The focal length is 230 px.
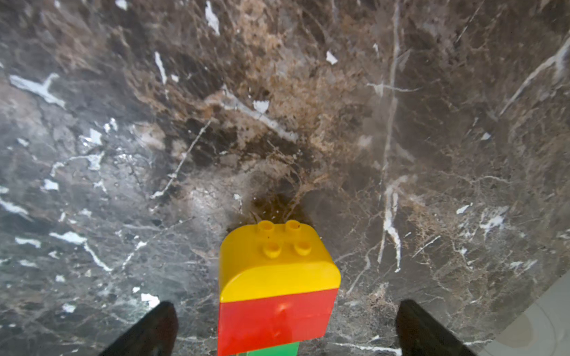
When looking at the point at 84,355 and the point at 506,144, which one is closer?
the point at 84,355

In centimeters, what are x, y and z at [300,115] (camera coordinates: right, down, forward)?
(0.8, -2.9, 11.5)

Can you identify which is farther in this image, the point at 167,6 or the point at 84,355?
the point at 84,355

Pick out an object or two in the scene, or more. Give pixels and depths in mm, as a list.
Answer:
- counter [279, 120]: 113 mm

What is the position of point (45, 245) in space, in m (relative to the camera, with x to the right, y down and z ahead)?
(-0.111, 0.030, 0.107)

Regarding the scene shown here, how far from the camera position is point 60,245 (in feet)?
0.355

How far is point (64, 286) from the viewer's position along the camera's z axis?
0.383 feet

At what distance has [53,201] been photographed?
10.0 cm

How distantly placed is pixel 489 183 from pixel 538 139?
0.045 meters

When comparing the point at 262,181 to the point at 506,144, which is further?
the point at 506,144

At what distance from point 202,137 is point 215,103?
0.051ft

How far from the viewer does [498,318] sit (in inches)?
11.13

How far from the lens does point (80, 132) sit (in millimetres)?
93

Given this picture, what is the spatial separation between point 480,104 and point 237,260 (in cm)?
16.7

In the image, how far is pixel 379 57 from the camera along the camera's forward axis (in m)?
0.114

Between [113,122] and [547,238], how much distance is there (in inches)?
14.85

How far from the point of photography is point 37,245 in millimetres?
105

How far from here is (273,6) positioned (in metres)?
0.094
